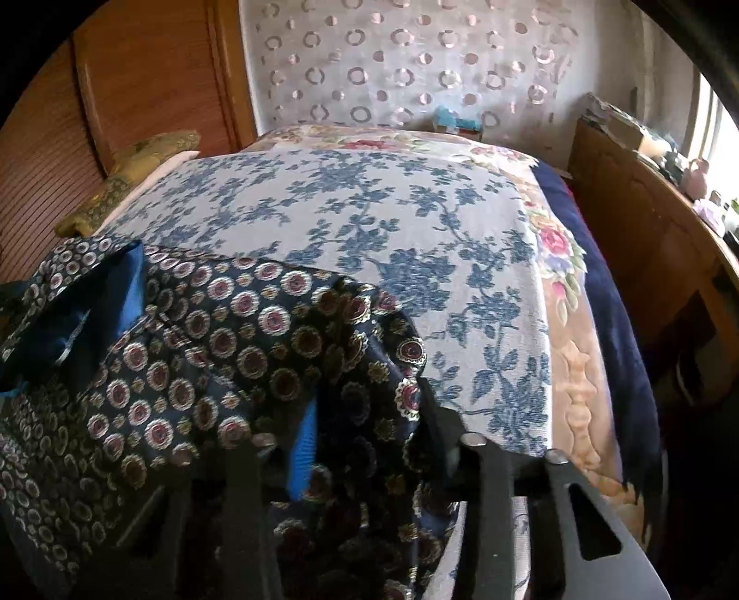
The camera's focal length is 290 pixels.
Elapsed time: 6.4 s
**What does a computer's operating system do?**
It manages the computer's hardware and lets other programs run.

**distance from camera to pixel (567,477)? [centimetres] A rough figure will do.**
About 6 centimeters from the camera.

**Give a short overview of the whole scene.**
This is a bedroom seen from a gripper-mounted camera, with a bed covered in layered floral bedding and a dark patterned cloth heaped on the near side. A curtain with a circle pattern hangs behind the bed, and brown wooden panels stand on the left. On the right, a wooden desk or cabinet with various items on it sits by a bright window.

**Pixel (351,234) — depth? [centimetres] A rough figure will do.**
Estimated at 20 centimeters.

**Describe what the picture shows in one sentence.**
A bed with a blue and white floral cover has a dark, medallion-patterned fabric bunched up on it, with black gripper fingers in front.

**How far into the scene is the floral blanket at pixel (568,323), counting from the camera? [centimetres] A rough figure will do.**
Close to 44 centimeters.

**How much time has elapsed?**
6.4 seconds

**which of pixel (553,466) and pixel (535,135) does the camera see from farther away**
Pixel (535,135).

